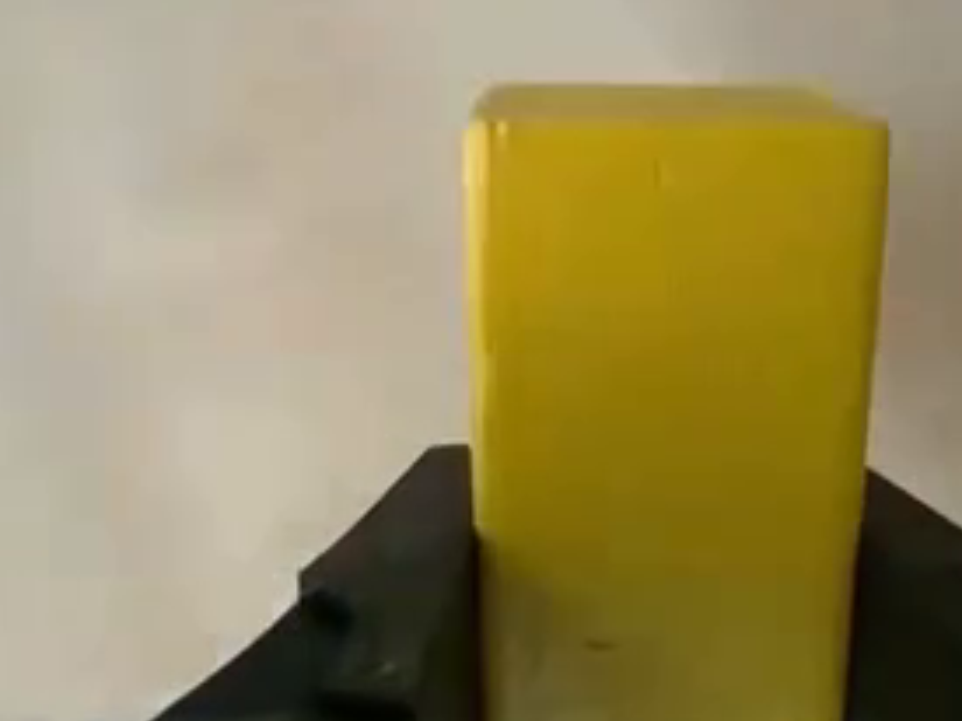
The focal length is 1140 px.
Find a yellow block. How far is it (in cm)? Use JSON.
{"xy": [673, 204], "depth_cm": 8.0}
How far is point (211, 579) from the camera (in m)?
0.244
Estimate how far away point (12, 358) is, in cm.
25.9
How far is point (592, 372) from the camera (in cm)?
8.3
